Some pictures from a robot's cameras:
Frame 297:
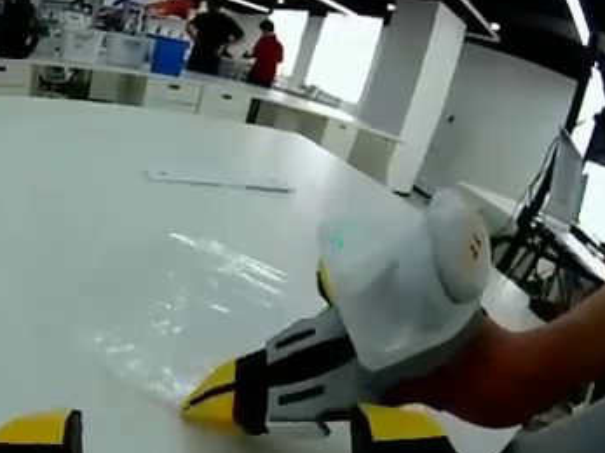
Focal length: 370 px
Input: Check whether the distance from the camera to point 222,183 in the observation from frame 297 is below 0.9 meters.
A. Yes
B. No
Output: A
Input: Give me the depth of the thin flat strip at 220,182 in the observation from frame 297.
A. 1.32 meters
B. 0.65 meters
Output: B
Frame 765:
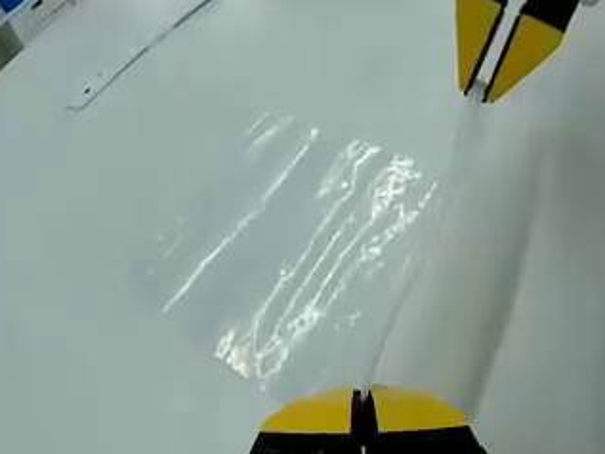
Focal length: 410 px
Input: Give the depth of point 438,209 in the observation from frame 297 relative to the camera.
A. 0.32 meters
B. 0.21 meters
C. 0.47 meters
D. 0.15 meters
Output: D
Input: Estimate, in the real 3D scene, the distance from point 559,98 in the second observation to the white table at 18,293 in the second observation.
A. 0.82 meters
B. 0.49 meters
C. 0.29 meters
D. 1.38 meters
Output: B
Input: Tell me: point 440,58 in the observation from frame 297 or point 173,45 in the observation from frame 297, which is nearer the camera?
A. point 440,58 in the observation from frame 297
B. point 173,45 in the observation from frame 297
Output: B
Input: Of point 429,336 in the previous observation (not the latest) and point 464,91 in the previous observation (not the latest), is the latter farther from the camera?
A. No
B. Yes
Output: B
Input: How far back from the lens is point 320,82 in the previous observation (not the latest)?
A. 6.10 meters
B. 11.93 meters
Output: A
